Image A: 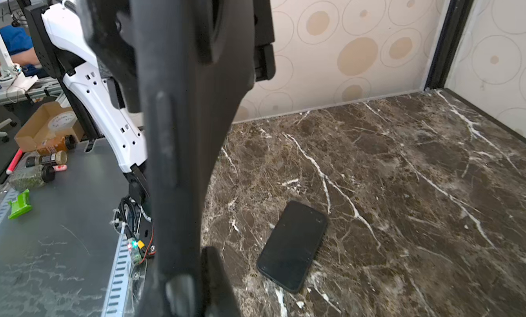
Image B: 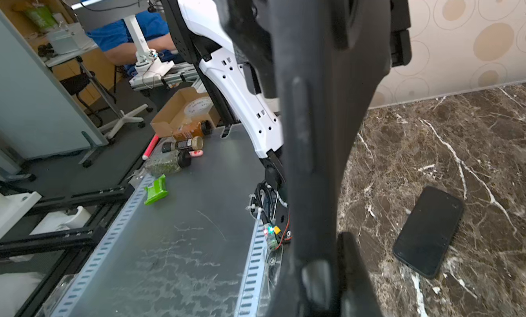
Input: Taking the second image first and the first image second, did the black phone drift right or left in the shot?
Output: left
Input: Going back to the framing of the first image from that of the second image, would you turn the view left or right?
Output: right
